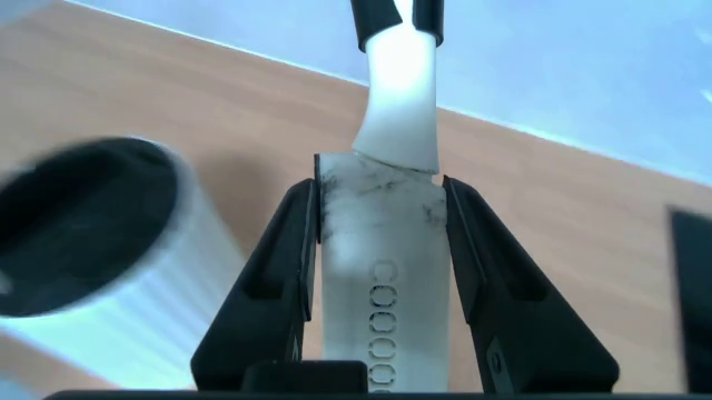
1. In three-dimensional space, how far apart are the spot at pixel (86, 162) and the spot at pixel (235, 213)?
I'd say 8.9 inches.
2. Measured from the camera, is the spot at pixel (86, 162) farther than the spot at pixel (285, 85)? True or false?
false
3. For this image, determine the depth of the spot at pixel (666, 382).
It's 14.6 inches away.
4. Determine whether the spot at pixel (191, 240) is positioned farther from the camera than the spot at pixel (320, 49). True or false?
false
